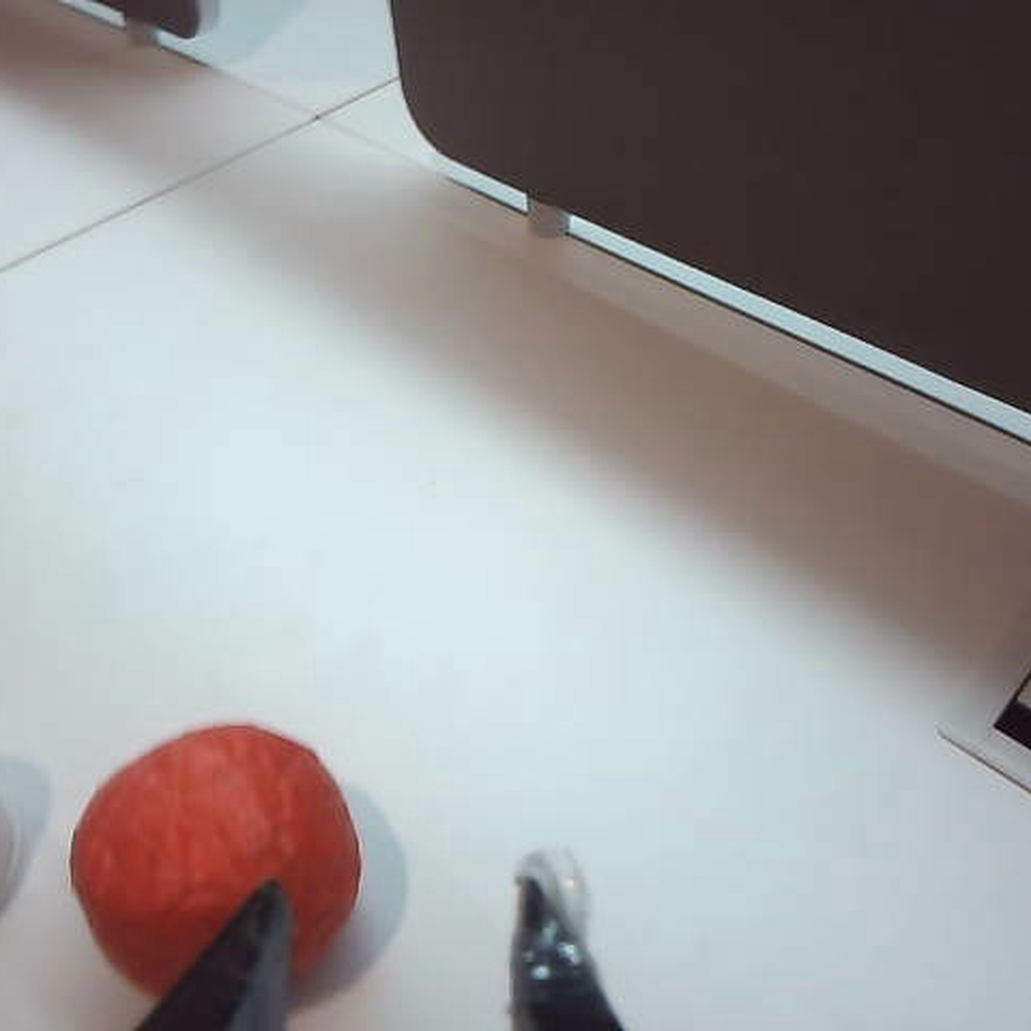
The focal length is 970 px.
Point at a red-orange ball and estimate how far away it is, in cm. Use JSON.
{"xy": [233, 806], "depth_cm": 24.5}
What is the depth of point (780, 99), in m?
0.383
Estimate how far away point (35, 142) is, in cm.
63.1
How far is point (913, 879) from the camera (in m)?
0.294
